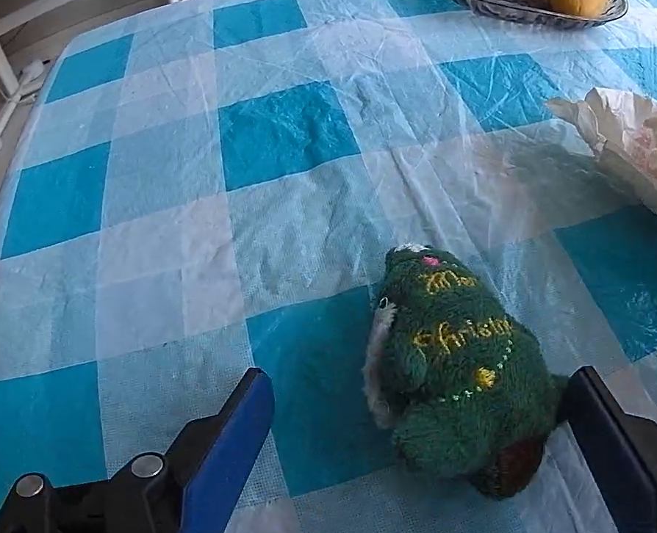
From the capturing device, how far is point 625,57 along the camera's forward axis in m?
0.208

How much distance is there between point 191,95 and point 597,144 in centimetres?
18.4

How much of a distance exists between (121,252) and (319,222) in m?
0.076

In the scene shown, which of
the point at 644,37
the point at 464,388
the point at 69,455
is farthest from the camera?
the point at 644,37

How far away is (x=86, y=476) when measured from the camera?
114 millimetres

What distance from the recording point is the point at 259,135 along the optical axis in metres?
0.187

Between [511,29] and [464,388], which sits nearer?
[464,388]

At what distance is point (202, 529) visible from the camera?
7.2 centimetres

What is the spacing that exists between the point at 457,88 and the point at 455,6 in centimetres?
9.5

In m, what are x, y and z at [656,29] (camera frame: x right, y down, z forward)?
(0.225, -0.173, 0.228)

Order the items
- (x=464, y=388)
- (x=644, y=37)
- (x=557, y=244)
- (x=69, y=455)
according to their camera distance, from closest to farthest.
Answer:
(x=464, y=388)
(x=69, y=455)
(x=557, y=244)
(x=644, y=37)

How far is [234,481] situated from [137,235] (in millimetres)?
105

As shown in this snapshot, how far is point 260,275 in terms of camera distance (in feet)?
0.485

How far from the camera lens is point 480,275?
14.0cm

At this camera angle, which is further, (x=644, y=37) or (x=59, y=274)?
(x=644, y=37)

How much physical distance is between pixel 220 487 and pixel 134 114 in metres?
0.185

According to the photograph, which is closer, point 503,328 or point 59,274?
point 503,328

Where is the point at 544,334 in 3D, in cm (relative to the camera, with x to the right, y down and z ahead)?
(6.5, 2.1, 12.6)

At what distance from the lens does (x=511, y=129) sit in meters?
0.177

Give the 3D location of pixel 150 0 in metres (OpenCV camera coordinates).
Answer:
(-0.584, -0.786, 1.137)

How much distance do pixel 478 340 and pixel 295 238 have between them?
0.078m

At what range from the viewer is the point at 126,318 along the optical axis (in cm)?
14.3

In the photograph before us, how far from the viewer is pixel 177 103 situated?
0.205m
